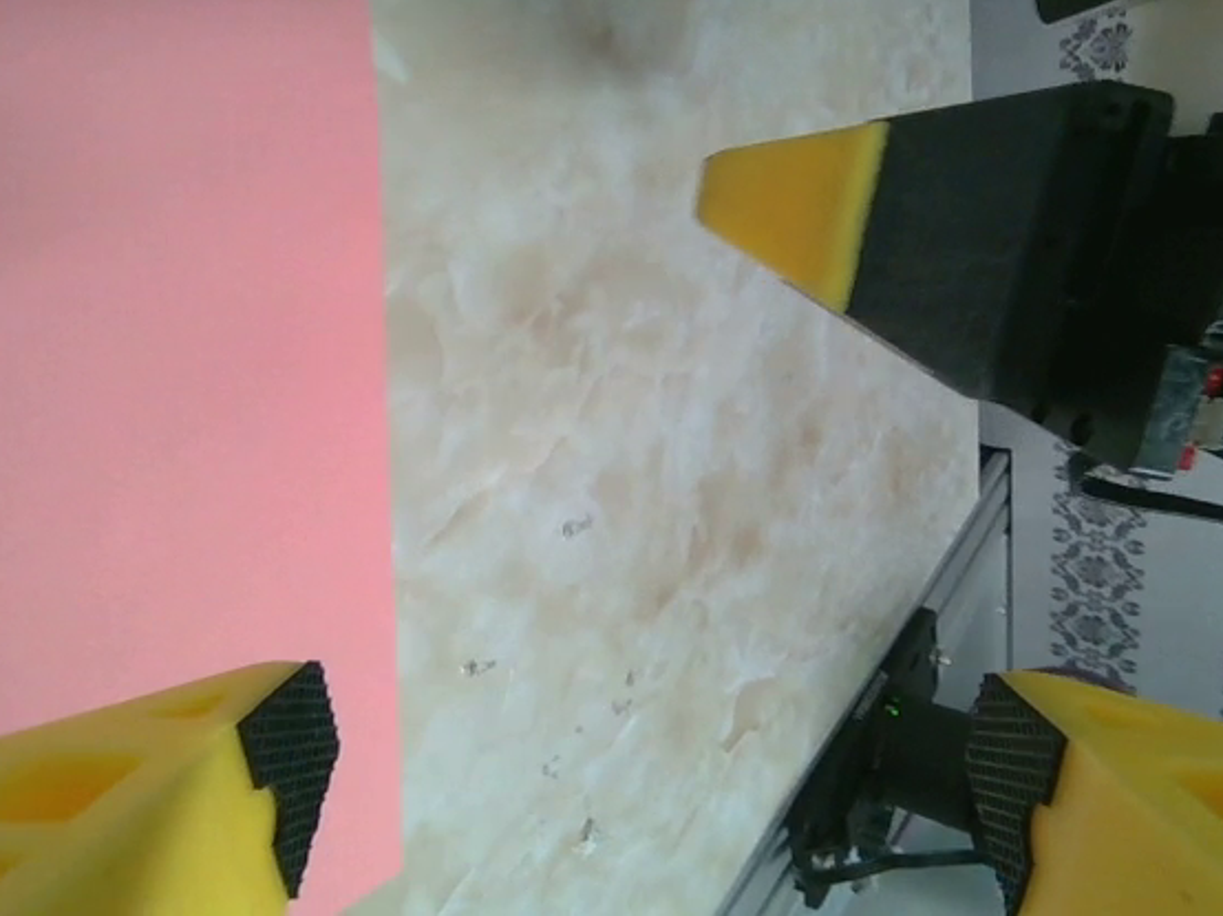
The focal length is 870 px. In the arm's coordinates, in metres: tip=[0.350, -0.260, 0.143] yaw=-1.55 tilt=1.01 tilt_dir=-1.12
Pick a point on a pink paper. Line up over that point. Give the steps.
Pink paper: at (171, 495)
Spot straight below the gripper: (108, 532)
Gap right in the picture ≈ 0.012 m
Gap up in the picture ≈ 0.005 m
Picture right, in the arm's axes = (cos(yaw), sin(yaw)) = (cos(-1.55), sin(-1.55)) = (0.021, -1.000)
Picture up, in the arm's axes = (-sin(yaw), cos(yaw)) = (1.000, 0.021)
Move = gap right × picture right + gap up × picture up = 0.012 × (0.021, -1.000) + 0.005 × (1.000, 0.021) = (0.005, -0.012) m
Target = tip + move = (0.350, -0.260) + (0.005, -0.012) = (0.355, -0.272) m
Length of the move = √(0.005² + (-0.012)²) = 0.013 m
Lined up before moving (within 0.02 m)? 0.013 < 0.02, so yes
